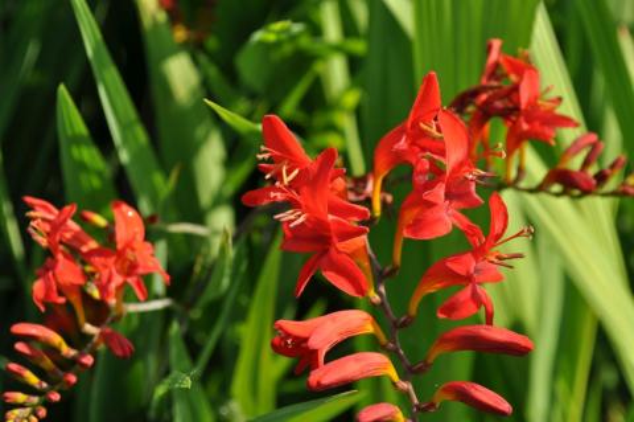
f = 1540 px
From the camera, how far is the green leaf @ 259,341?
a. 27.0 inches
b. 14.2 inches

a.

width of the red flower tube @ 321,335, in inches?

0.6 inches.

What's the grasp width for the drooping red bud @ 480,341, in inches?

0.3 inches.

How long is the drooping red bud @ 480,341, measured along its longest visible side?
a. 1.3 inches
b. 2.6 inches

a.

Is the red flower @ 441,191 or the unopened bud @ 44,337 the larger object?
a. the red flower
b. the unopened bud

a.

